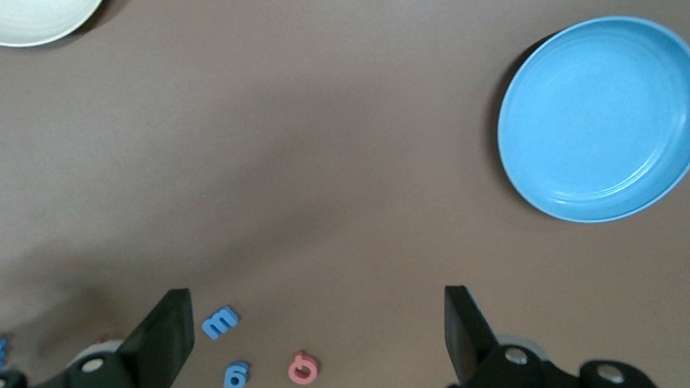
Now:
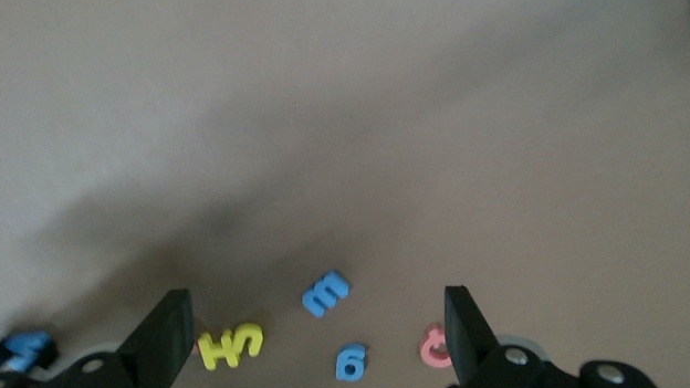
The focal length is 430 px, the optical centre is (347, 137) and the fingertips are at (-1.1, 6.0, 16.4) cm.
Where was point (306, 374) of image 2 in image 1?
[201, 381]
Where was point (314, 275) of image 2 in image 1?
[212, 308]
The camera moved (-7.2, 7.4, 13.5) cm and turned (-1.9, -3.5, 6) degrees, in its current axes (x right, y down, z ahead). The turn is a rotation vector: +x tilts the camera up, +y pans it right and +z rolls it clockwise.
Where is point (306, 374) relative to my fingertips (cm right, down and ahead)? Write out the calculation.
Match in image 1: (201, 381)
Lens distortion: small
With the camera's turn undone = (201, 381) rotated by (1.9, 3.5, -6) degrees = (256, 371)
Disparity in x = 256 - 306 = -50 px
Pixels from centre = 256 - 347 = -91 px
Depth = (focal length × move right - pixels from centre × move ahead) / disparity = (430 × (-7.2) - (-91) × 13.5) / (-50) = (-3096 - (-1228.5)) / (-50) = -1867.5 / (-50) = 37.4 cm
Right of the camera ≈ -3.6 cm
Down from the camera ≈ 20.8 cm
Offset = (right, down, depth) - fingertips = (-3.6, 20.8, 37.4) - (-1.1, 6.0, 16.4) = (-2.5, 14.8, 21.0) cm
Between the fingers? no
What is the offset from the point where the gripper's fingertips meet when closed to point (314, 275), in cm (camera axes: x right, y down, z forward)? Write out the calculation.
Match in image 1: (212, 308)
Lens distortion: small
With the camera's turn undone = (212, 308) rotated by (1.9, 3.5, -6) degrees = (259, 301)
Disparity in x = 259 - 314 = -55 px
Pixels from centre = 259 - 347 = -88 px
Depth = (focal length × move right - pixels from centre × move ahead) / disparity = (430 × (-7.2) - (-88) × 13.5) / (-55) = (-3096 - (-1188)) / (-55) = -1908 / (-55) = 34.7 cm
Right of the camera = (x - centre x) × depth / focal length = (314 - 347) × 34.7 / 430 = -2.7 cm
Down from the camera = (y - centre y) × depth / focal length = (275 - 137) × 34.7 / 430 = 11.1 cm
Offset = (right, down, depth) - fingertips = (-2.7, 11.1, 34.7) - (-1.1, 6.0, 16.4) = (-1.6, 5.1, 18.3) cm
Between the fingers? no
